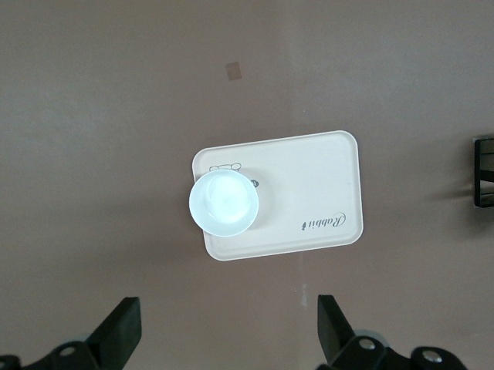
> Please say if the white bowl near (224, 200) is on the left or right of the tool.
Left
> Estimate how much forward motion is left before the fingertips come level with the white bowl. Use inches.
15.4in
